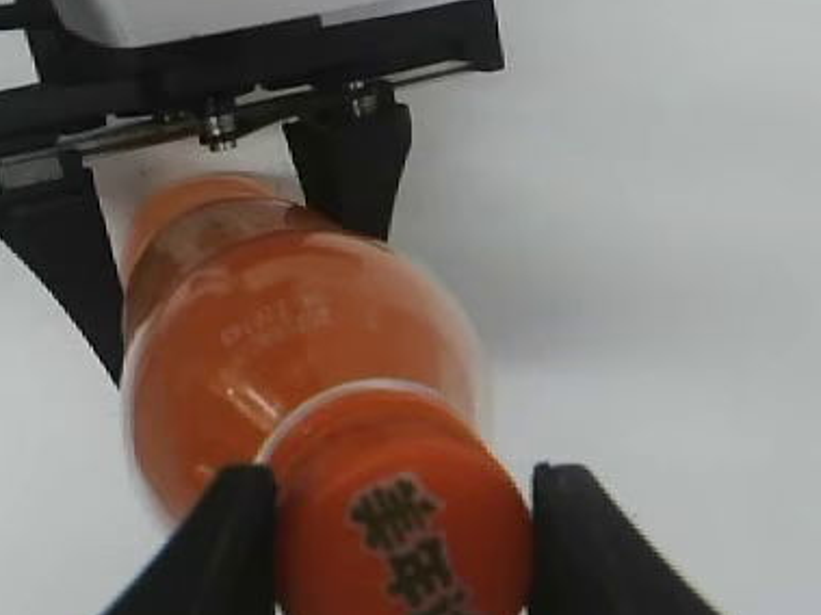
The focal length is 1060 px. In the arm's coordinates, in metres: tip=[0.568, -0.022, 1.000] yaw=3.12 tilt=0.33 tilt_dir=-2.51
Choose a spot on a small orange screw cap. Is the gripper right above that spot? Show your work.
Small orange screw cap: at (408, 570)
Spot straight below the gripper: (407, 551)
Offset right in the picture ≈ -0.005 m
Offset up in the picture ≈ 0.006 m
Picture right, in the arm's axes = (cos(yaw), sin(yaw)) = (cos(3.12), sin(3.12)) = (-1.000, 0.022)
Picture up, in the arm's axes = (-sin(yaw), cos(yaw)) = (-0.022, -1.000)
Move = offset right · picture right + offset up · picture up = -0.005 · (-1.000, 0.022) + 0.006 · (-0.022, -1.000) = (0.005, -0.006) m
Goal = tip + move = (0.568, -0.022) + (0.005, -0.006) = (0.573, -0.028) m
Distance to move = √(0.005² + (-0.006)²) = 0.008 m
Lined up (within 0.02 m)? 0.008 < 0.02, so yes
